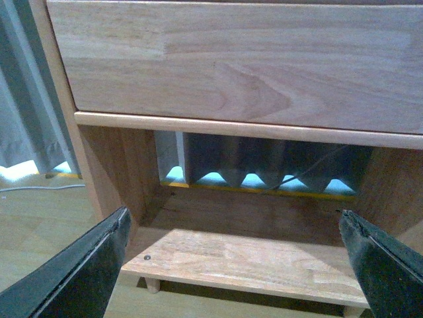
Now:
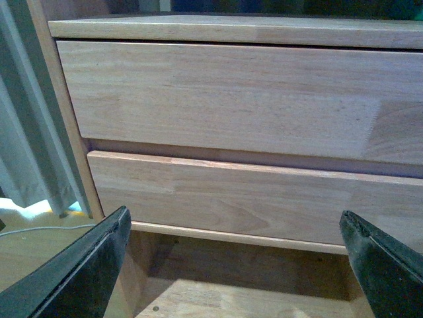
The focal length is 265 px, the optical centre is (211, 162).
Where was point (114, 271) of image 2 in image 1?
on the gripper
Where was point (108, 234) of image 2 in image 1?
on the gripper
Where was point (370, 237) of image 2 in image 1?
on the gripper
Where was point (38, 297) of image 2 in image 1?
on the gripper
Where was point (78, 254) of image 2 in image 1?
on the gripper
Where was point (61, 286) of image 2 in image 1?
on the gripper
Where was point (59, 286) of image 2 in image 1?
on the gripper
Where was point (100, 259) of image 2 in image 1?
on the gripper
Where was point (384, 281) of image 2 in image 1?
on the gripper
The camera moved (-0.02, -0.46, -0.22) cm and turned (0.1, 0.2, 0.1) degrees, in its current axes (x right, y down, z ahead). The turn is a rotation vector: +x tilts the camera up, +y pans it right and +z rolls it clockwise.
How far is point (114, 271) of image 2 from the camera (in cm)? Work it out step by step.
In image 1: it moves with the camera, so can't triangulate
Depth ≈ 8.9 cm
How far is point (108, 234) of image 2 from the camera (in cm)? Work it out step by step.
In image 1: it moves with the camera, so can't triangulate
Depth ≈ 8.2 cm
